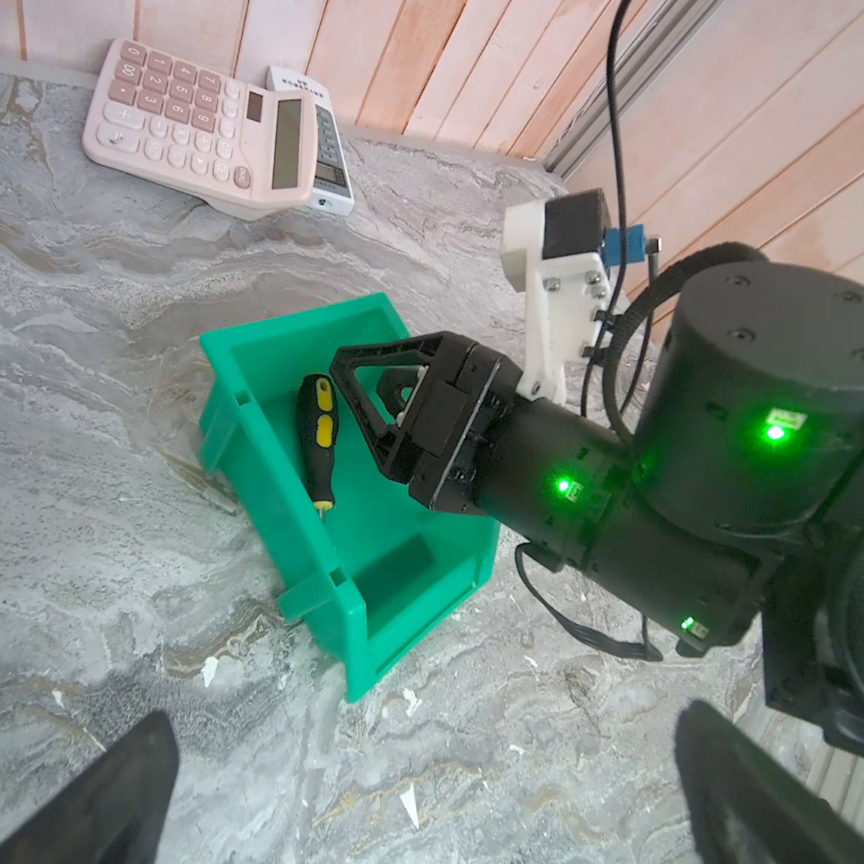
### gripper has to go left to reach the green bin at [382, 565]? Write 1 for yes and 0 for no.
1

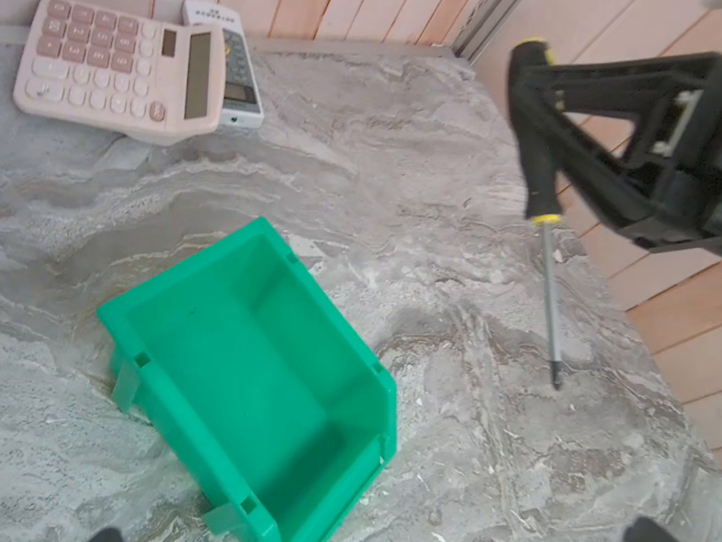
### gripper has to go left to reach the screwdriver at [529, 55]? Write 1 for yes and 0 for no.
0

